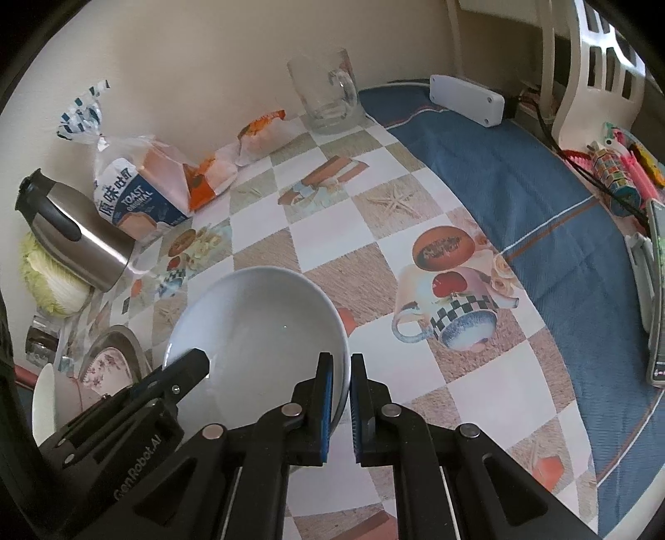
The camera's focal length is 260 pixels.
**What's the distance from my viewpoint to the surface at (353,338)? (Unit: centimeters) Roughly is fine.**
18cm

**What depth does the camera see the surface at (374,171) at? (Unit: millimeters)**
243mm

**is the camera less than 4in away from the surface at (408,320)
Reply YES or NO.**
NO

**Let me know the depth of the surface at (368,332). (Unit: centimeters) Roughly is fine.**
18cm

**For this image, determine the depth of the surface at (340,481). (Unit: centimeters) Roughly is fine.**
14cm

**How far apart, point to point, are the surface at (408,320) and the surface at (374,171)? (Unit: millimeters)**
163mm

